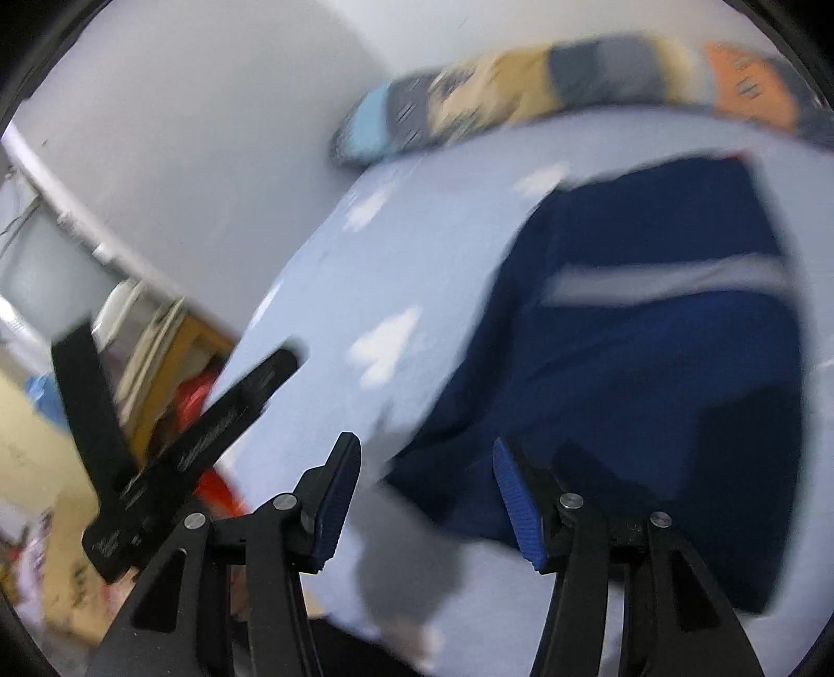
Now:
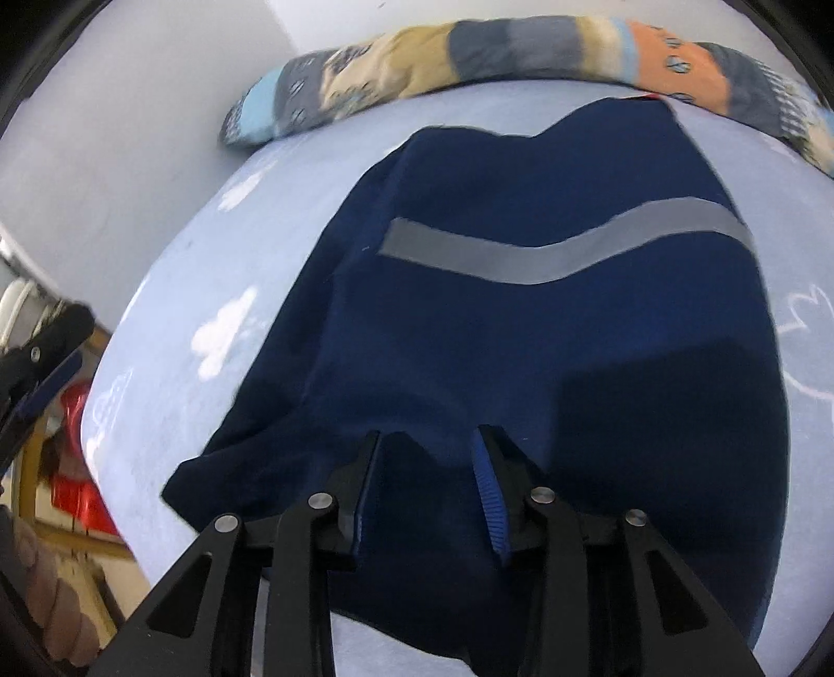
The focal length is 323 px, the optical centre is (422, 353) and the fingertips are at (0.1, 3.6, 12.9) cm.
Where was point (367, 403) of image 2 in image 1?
[548, 415]
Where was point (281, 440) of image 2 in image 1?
[483, 441]
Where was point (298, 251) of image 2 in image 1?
[451, 278]
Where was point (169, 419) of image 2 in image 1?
[333, 417]
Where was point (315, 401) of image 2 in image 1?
[509, 411]
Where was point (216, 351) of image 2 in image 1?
[382, 362]
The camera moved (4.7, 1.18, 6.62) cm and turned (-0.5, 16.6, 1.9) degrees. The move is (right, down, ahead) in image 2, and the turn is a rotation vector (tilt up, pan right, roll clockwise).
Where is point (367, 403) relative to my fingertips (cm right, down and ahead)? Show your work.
Same point in image 1: (548, 415)
Lens distortion: too large to triangulate
Depth ~ 14.0 cm
Right of the camera = (x - centre x) * depth / focal length = (367 - 422) * 14.0 / 323 = -2.4 cm
Down from the camera = (y - centre y) * depth / focal length = (403 - 353) * 14.0 / 323 = 2.2 cm
From the fingertips = (right, down, depth) - fingertips = (-2.4, 2.2, 14.0) - (0.1, 3.6, 12.9) = (-2.5, -1.4, 1.1) cm
Would closing now pinch that exact spot? maybe
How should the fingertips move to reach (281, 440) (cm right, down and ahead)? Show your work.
Same point in image 1: (483, 441)
Lens distortion: too large to triangulate
Depth ~ 14.0 cm
Right of the camera ~ -6.8 cm
Down from the camera ~ 4.2 cm
From the fingertips = (right, down, depth) - fingertips = (-6.8, 4.2, 14.0) - (0.1, 3.6, 12.9) = (-6.9, 0.6, 1.1) cm
Would closing now pinch that exact spot? no
